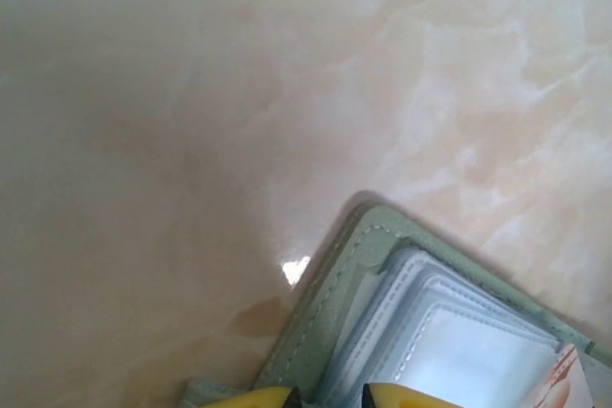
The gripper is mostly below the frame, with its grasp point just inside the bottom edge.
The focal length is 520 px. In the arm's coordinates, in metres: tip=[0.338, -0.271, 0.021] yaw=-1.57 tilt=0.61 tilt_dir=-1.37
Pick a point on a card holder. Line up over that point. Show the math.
Card holder: at (439, 353)
Where the gripper would land: (324, 404)
Error right in the picture ≈ 0.026 m
Error up in the picture ≈ 0.002 m
Picture right, in the arm's axes = (cos(yaw), sin(yaw)) = (cos(-1.57), sin(-1.57)) = (0.001, -1.000)
Picture up, in the arm's axes = (-sin(yaw), cos(yaw)) = (1.000, 0.001)
Move = error right × picture right + error up × picture up = 0.026 × (0.001, -1.000) + 0.002 × (1.000, 0.001) = (0.002, -0.026) m
Target = tip + move = (0.338, -0.271) + (0.002, -0.026) = (0.340, -0.297) m
Length of the move = √(0.002² + (-0.026)²) = 0.026 m
Lined up already (within 0.02 m)? 0.026 ≥ 0.02, so no
